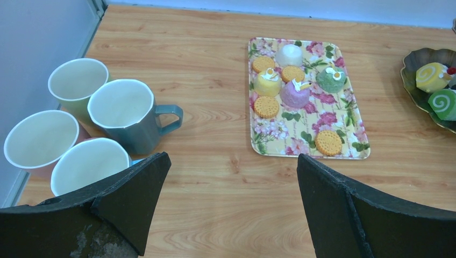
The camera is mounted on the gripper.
Query: To close the sideways distance to the white cake seen at <289, 55>, should the arm shift left or right as seen by the wrist camera? Return JSON.
Result: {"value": "right"}
Query: Should someone push the purple cake seen at <295, 92> rightward, as the camera sees it, to bring it within the gripper's reach? Return JSON.
Result: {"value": "no"}
